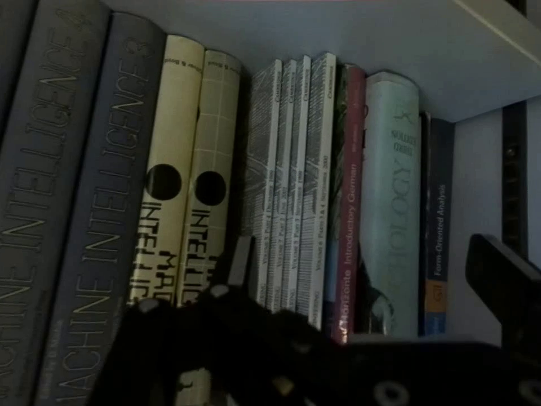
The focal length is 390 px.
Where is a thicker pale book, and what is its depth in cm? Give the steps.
Position in the image: (154, 274)
Edge pixels: (147, 169), (189, 174)
Span in the image = √((189 − 147)² + (174 − 169)²) = 42 px
Real span ≈ 2.6 cm
Distance from the camera = focal length × real span / span in the image = 390 × 2.6 / 42 = 24.1 cm
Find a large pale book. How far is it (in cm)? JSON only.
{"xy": [314, 215], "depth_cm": 24.1}
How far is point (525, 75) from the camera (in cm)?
25.6
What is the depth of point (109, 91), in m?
0.237
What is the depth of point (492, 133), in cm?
30.6
